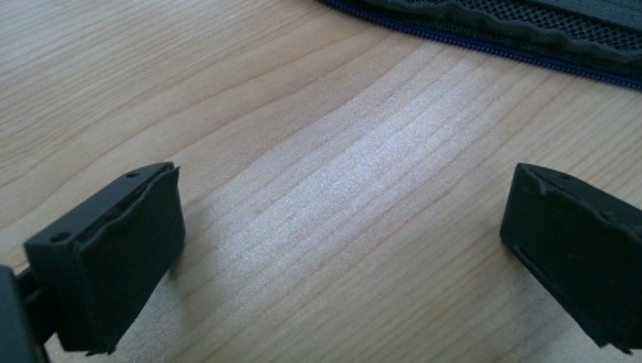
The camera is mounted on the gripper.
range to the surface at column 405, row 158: 108 mm.
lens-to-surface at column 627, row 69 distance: 117 mm.
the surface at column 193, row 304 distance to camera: 91 mm.
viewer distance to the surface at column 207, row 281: 93 mm.
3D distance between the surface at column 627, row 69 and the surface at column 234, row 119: 140 mm.
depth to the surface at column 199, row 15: 131 mm.
